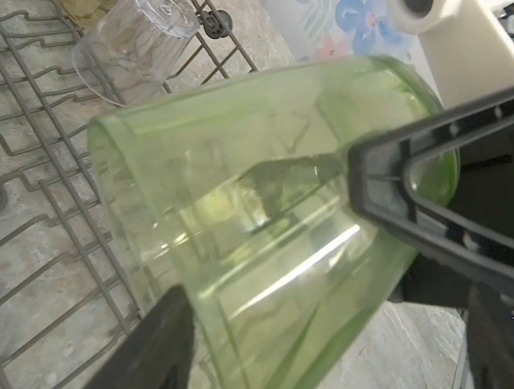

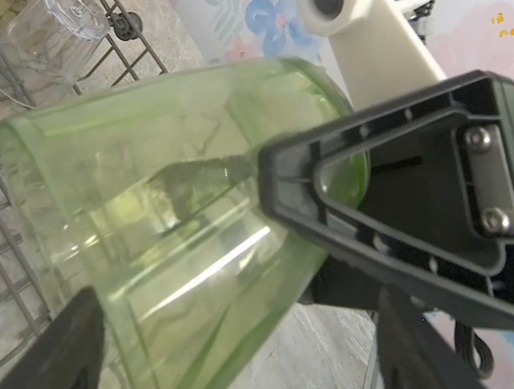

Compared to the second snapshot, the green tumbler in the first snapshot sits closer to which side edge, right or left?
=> right
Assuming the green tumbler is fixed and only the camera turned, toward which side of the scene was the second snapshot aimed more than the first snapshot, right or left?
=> right
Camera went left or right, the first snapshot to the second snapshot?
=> right
